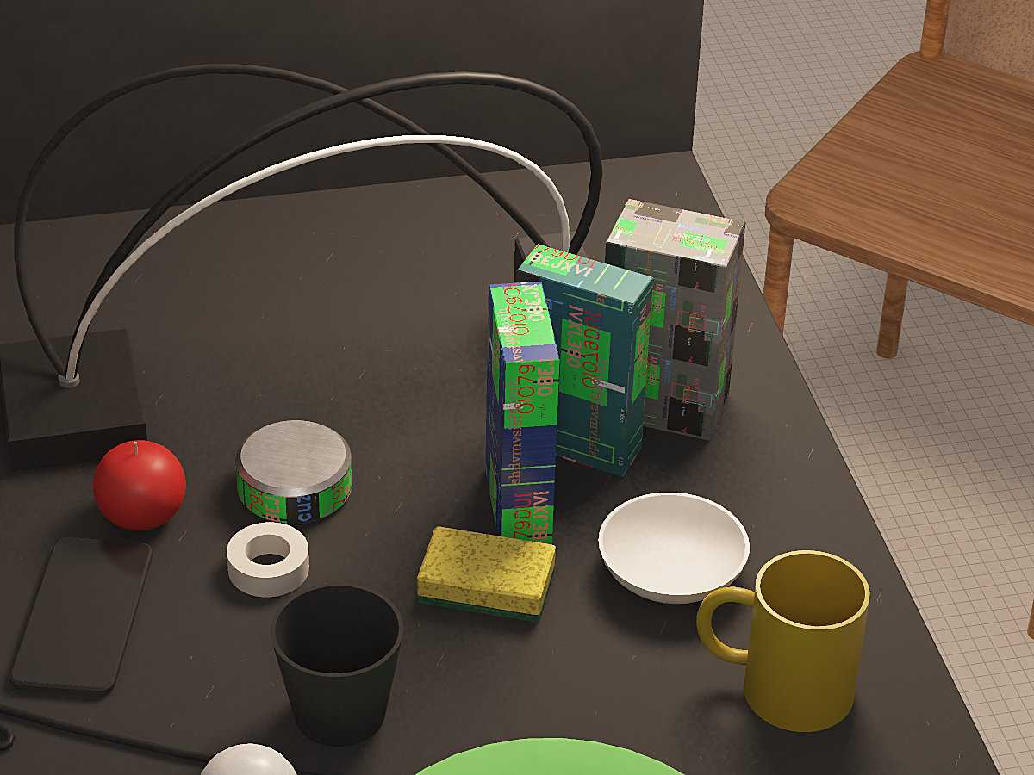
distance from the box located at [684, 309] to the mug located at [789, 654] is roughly 0.31 m
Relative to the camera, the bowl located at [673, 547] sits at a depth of 1.78 m.
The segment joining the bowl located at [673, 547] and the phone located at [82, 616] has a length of 0.42 m.
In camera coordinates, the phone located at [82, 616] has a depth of 1.71 m.
